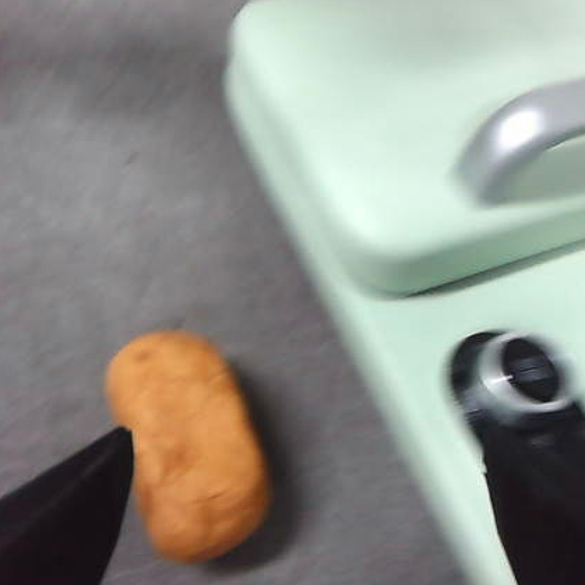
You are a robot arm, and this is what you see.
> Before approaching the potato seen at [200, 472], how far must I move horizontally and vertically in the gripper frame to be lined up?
It's 4 cm left and 7 cm down.
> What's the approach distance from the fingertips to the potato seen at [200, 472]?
9 cm ahead.
